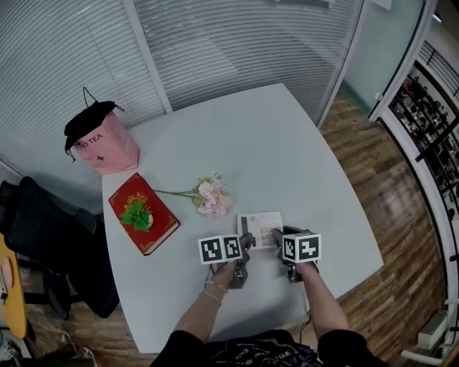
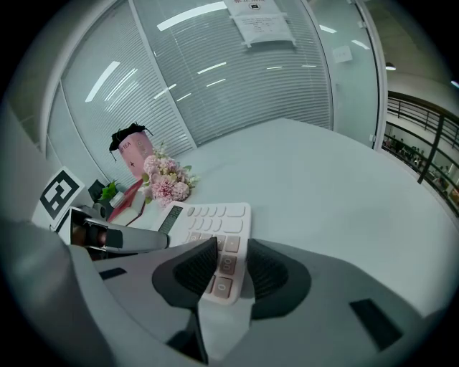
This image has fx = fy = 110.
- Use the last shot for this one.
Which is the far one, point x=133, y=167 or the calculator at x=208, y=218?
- point x=133, y=167
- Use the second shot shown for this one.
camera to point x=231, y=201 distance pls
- about 19.6 cm
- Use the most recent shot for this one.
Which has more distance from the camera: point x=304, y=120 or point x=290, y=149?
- point x=304, y=120
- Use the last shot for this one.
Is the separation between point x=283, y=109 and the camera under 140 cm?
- yep
